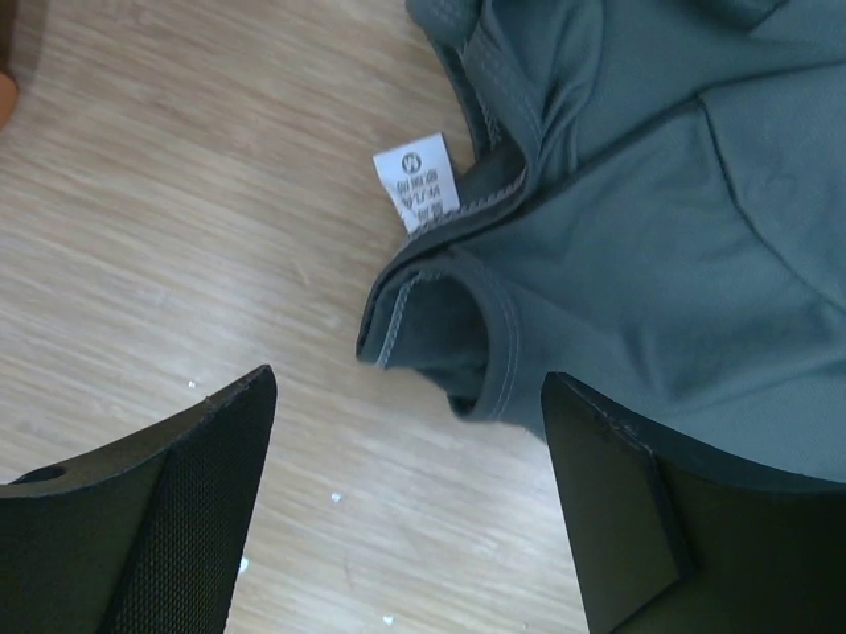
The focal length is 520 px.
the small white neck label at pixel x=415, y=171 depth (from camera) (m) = 0.18
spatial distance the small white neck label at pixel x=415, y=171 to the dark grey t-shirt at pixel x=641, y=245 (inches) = 3
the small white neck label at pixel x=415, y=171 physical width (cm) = 2
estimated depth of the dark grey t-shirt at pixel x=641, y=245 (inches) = 7
